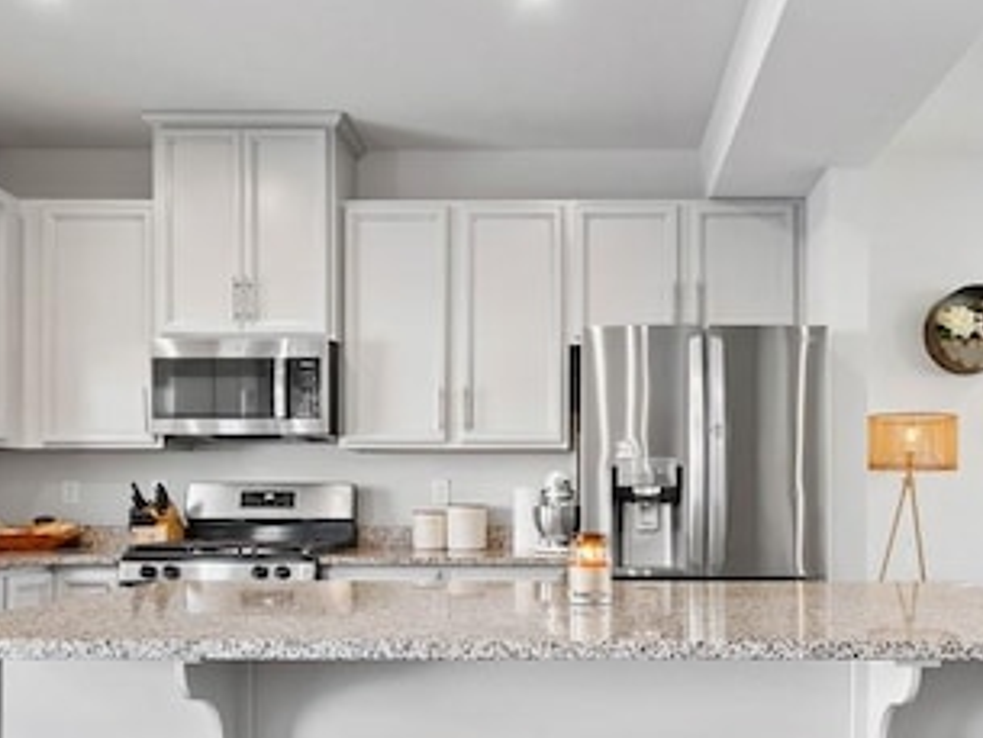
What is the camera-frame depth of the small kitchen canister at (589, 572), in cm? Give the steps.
Opposite edges: (589, 531), (589, 604)
Real size across the view ≈ 15.1 cm
Size in pixels = 604 - 531 = 73 px
Focal length ≈ 940 px
Depth = focal length * real size / size in pixels = 940 * 15.1 / 73 = 194.4 cm
